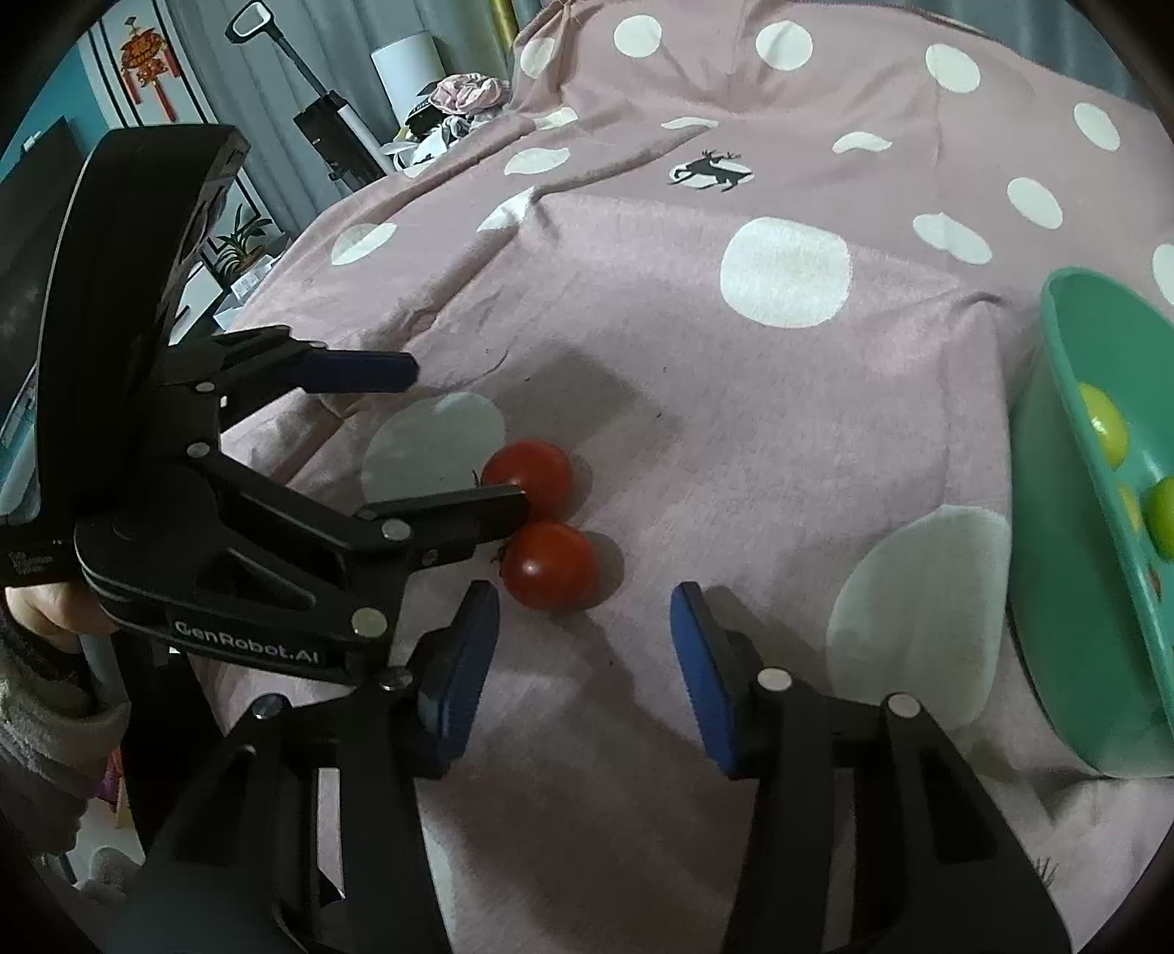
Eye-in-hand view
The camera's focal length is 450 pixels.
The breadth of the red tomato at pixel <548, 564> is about 2.9 cm.
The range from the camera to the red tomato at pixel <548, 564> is 12.6 cm.
